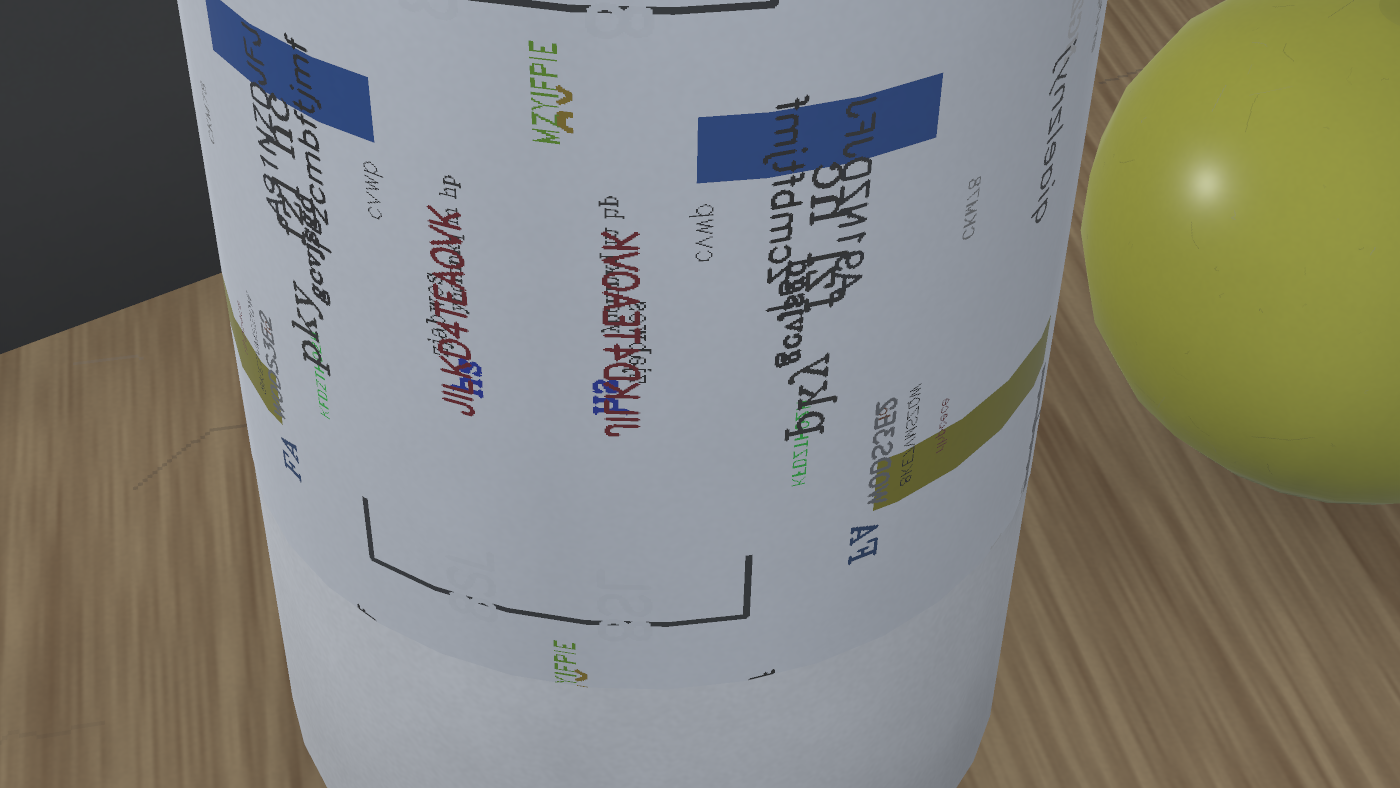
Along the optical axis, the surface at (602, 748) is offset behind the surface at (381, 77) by 4.6 centimeters.
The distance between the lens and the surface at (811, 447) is 18.7 centimeters.
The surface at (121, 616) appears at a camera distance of 26.4 centimeters.
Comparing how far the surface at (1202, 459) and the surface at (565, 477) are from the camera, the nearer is the surface at (565, 477).
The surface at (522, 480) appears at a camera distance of 18.7 centimeters.
